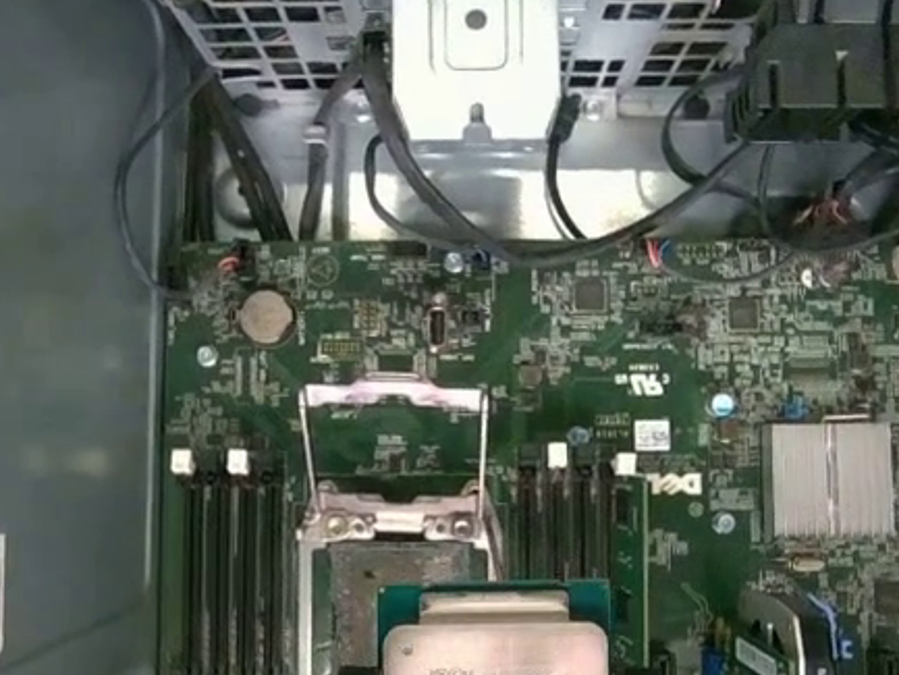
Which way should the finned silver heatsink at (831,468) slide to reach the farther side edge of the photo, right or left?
left

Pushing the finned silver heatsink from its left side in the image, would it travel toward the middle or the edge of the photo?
the edge

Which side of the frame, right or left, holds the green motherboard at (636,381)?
right

